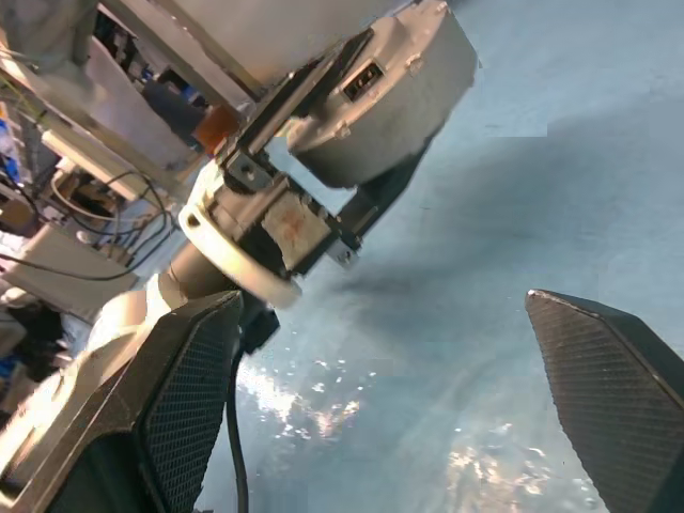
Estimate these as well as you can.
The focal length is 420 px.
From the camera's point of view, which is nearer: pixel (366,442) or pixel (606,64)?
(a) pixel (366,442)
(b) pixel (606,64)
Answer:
(a)
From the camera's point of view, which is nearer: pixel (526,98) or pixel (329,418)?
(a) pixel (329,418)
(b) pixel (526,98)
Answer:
(a)
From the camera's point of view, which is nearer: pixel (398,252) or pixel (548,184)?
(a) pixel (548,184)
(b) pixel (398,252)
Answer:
(a)
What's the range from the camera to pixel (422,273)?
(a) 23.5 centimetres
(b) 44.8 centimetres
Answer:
(a)
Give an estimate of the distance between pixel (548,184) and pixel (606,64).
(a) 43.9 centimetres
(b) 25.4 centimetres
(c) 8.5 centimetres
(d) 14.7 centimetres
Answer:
(c)
